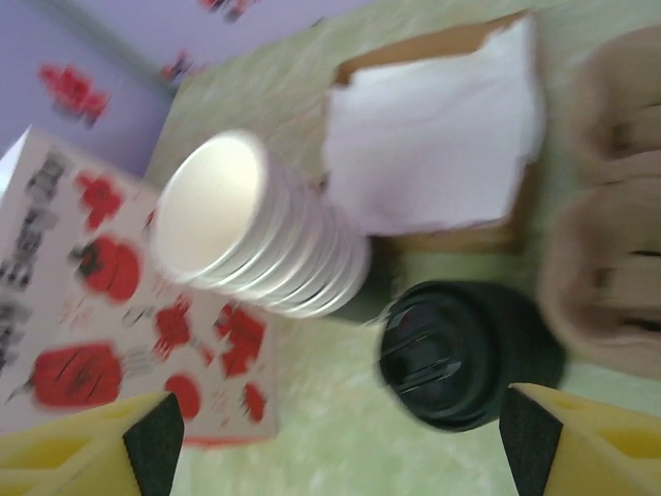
> How much further from the camera does pixel 421,464 appear to be than pixel 425,358 in meters?
0.078
> In this image, is the black lids at 464,351 over 0.09 m away from the camera? Answer yes or no.
Yes
> Is it the case that the takeout cup at 213,207 is closer to the camera than pixel 229,42? Answer yes or no.
Yes
> whats closer to the camera pixel 205,450 or pixel 352,442
pixel 352,442
> Find the distance between pixel 128,167 and the camera. (in meters)
0.808
> depth from camera for pixel 569,208
(in meters)
0.245
> Give me the direct distance from pixel 421,464 to the black lids at 464,351. (in meters)
0.146
